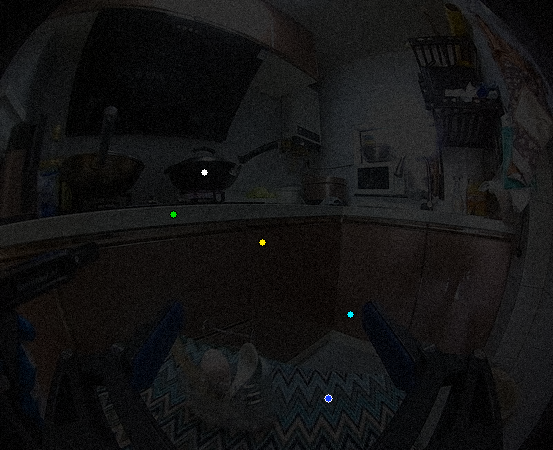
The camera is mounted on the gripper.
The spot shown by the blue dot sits 12.1 inches from the camera.
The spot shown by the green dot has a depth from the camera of 18.7 inches.
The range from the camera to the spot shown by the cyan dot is 42.6 inches.
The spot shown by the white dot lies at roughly 29.2 inches from the camera.
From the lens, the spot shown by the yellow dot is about 27.7 inches away.
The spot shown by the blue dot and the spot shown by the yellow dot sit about 20.1 inches from each other.
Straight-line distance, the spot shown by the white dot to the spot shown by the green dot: 13.0 inches.
